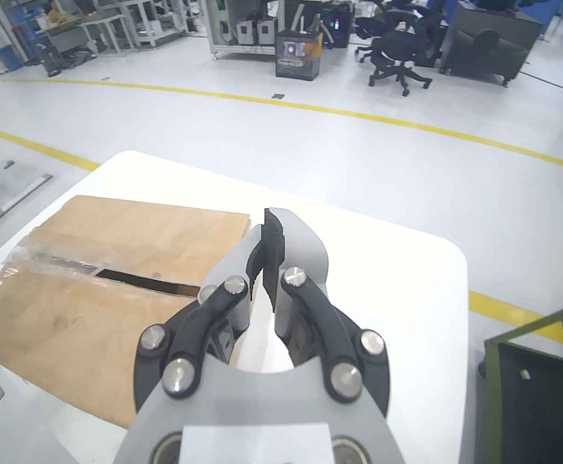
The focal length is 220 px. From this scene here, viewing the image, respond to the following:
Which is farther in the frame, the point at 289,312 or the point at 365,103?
the point at 365,103

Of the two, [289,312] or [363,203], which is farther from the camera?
[363,203]

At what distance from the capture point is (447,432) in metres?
0.286

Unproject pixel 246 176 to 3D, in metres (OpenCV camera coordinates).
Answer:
(-0.263, -0.387, 1.532)

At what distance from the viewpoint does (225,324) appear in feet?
0.257

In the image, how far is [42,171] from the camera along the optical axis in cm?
158.4

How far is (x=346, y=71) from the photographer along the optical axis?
2615 millimetres

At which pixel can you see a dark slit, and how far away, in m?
(147, 280), 0.242 m

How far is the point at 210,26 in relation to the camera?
2854mm

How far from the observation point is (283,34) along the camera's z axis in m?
2.318

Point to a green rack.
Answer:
(530, 397)

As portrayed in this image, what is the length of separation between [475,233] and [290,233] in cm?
156.8

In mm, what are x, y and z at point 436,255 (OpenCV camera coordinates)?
(302, 47, 442)

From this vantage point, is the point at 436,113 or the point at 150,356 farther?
the point at 436,113

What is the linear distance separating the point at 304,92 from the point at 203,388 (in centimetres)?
272.7

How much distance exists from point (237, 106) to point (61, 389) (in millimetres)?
2426

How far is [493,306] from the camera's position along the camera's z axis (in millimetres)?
1013

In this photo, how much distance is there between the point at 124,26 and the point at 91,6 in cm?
60.0

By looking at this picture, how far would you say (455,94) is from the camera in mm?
2231
